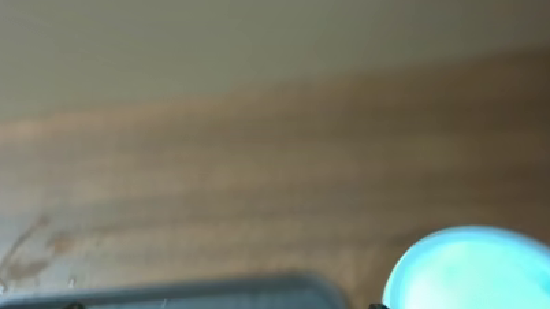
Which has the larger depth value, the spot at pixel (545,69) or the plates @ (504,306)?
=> the spot at pixel (545,69)
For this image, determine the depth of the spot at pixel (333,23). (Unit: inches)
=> 24.1in
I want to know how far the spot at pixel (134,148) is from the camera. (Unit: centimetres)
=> 61.8cm
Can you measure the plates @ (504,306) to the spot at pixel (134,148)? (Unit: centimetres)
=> 47.9cm
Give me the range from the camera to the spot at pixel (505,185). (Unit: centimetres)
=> 54.7cm
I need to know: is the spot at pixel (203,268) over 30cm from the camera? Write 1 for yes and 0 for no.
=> 1
